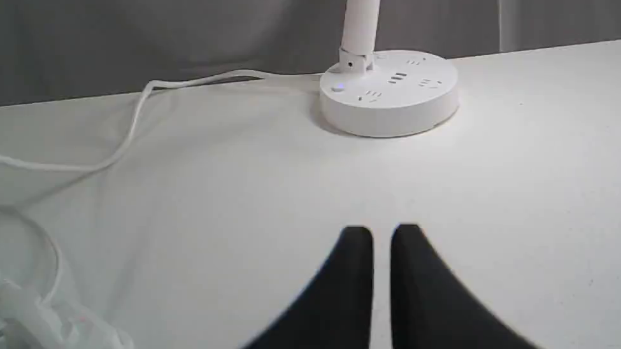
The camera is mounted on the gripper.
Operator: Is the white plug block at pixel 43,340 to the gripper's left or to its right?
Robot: left
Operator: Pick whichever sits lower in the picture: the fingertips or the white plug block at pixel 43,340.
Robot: the white plug block at pixel 43,340
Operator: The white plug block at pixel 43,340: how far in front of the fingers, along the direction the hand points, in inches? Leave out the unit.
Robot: 5.7
